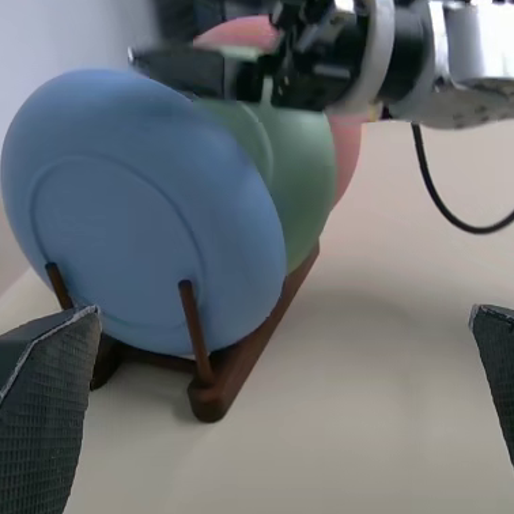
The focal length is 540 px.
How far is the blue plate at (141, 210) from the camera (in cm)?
29.1
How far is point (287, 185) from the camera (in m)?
0.328
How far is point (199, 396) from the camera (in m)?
0.318
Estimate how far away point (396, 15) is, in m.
0.253
